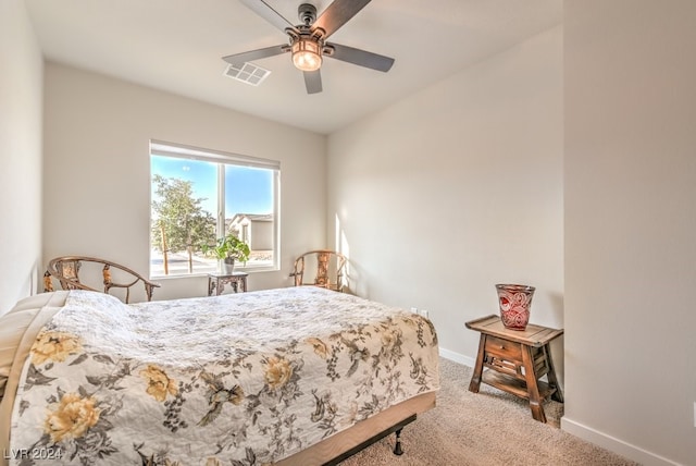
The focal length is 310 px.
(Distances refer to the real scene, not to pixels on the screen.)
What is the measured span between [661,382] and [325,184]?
3911 mm

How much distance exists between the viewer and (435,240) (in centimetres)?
308

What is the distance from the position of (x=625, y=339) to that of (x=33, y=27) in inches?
169

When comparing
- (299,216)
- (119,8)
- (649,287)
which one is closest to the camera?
(649,287)

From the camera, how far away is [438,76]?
2.94m

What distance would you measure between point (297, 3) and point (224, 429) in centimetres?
231

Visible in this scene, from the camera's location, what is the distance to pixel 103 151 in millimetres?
2996

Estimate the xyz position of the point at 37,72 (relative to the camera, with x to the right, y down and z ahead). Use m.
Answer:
(-2.45, -1.27, 2.45)

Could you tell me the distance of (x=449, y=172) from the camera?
2.96 metres

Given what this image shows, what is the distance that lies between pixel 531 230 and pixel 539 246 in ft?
0.46

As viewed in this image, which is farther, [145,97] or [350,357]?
[145,97]

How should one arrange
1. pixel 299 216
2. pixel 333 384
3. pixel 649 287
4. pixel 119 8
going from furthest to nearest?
pixel 299 216 > pixel 119 8 > pixel 649 287 > pixel 333 384

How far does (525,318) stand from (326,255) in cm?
268

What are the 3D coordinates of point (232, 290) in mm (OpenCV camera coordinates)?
(-1407, 693, 3766)

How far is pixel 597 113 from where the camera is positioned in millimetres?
1729

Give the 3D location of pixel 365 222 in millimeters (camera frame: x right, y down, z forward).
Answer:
(228, -131, 3941)

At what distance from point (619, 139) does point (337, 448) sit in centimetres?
209

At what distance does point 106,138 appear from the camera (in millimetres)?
3006

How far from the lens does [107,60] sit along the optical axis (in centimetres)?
269

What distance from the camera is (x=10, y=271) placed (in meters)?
1.75

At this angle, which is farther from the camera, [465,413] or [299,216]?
[299,216]

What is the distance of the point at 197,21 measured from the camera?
2158mm
